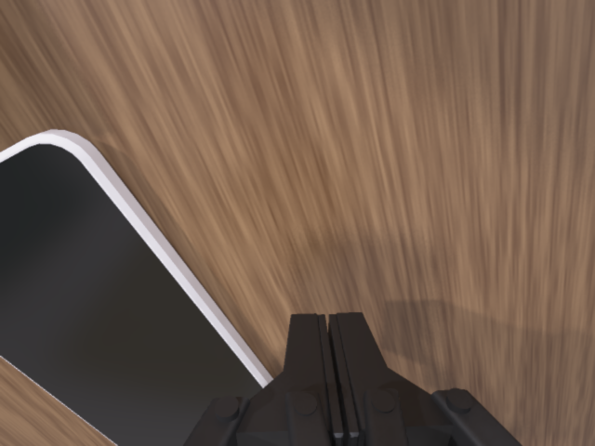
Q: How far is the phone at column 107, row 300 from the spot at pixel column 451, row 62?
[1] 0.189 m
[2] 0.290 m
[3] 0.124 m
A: 3
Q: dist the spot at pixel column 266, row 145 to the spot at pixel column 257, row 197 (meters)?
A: 0.016 m
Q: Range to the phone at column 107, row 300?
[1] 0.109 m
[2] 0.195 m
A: 1
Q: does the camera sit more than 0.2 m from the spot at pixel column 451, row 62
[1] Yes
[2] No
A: 2
